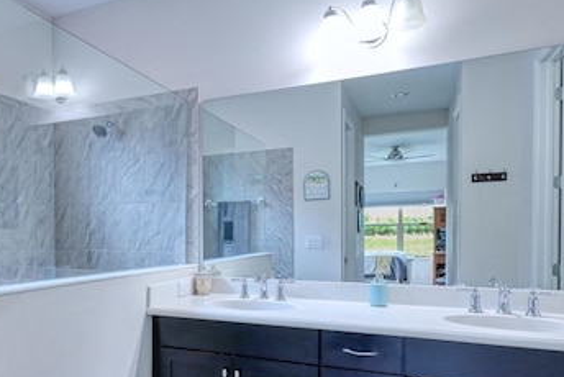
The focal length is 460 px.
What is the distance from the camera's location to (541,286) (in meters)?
2.21

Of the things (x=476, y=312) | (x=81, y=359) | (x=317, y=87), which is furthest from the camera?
(x=317, y=87)

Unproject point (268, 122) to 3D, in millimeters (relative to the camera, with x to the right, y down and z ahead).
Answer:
(-102, -355, 2639)

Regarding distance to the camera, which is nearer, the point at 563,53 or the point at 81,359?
the point at 81,359

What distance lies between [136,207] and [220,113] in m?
0.74

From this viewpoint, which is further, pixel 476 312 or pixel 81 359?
pixel 476 312

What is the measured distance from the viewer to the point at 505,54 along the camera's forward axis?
2.34m

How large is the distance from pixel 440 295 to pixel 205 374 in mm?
1149

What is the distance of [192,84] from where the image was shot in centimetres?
277

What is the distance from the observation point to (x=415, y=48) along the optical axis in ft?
7.96

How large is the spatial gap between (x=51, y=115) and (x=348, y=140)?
5.22ft

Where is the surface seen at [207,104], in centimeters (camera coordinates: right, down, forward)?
(-46, -49, 273)

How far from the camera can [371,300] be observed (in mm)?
2263

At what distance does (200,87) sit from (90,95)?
2.11 ft

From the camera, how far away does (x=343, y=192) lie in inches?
98.5

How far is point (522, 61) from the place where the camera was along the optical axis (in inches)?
91.7

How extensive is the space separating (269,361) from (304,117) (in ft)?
4.27

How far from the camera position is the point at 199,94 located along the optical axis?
2747mm

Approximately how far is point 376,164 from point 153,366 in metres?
1.48

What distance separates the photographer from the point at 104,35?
2.96m

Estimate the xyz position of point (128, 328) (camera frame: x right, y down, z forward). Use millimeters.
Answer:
(-693, 632, 1928)

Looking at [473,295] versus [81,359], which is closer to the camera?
[81,359]

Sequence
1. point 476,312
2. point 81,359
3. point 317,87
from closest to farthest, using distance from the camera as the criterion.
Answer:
point 81,359, point 476,312, point 317,87
